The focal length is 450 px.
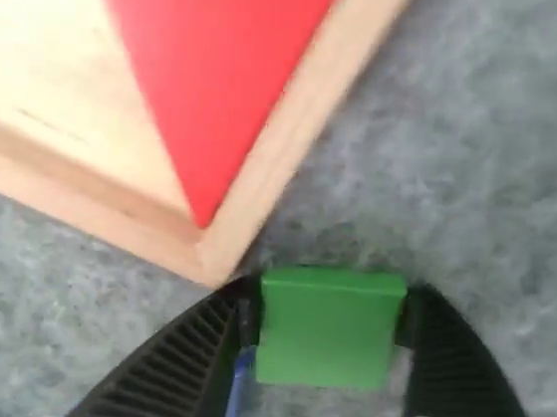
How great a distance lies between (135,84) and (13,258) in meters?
0.059

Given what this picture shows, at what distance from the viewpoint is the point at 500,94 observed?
0.092m

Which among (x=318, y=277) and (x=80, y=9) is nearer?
(x=80, y=9)

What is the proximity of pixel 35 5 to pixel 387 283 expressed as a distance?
9.7 centimetres

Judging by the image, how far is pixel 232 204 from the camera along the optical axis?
0.098 meters

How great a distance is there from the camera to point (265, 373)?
12.5cm

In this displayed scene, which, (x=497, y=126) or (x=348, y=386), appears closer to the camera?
(x=497, y=126)

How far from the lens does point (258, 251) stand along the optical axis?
0.113m

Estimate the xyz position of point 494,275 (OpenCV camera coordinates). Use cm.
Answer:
(5.3, 1.6, 11.2)

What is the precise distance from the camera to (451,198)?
0.103 metres

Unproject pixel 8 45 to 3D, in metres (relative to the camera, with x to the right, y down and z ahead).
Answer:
(-0.055, -0.033, 0.093)

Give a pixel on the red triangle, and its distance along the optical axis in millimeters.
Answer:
[213,80], 85 millimeters

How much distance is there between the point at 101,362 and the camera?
133 mm

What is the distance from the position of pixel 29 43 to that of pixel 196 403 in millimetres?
78

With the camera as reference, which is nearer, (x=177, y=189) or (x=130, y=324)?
(x=177, y=189)

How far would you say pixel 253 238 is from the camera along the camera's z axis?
0.102 m

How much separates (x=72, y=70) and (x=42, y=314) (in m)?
0.070

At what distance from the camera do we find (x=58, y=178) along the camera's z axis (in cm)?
9.9
